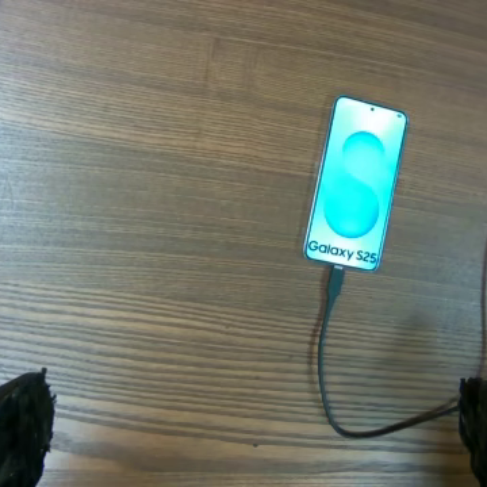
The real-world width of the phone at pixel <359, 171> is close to 70 millimeters.
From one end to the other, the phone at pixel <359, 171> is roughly 143 millimeters.
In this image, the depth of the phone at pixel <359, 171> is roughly 388 millimeters.
